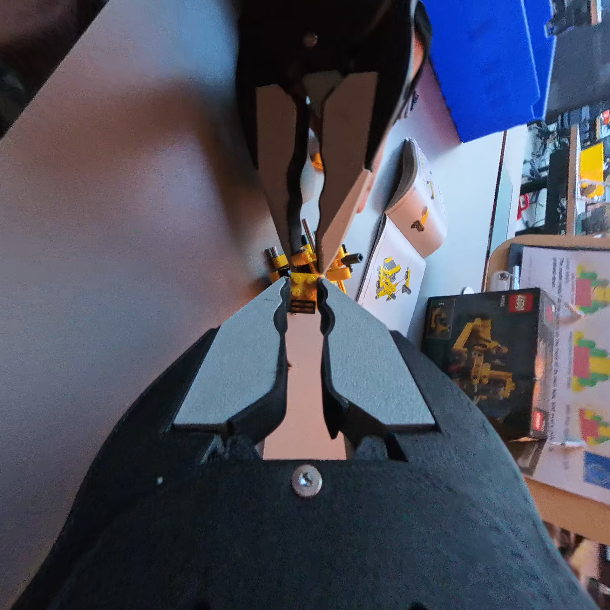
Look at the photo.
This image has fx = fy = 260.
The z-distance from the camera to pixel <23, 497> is eleven centimetres.
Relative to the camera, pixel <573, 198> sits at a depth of one hundred fifty-four centimetres.
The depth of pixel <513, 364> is twenty-five centimetres.
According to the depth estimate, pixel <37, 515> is twelve centimetres from the camera.
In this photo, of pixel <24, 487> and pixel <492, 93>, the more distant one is pixel <492, 93>.
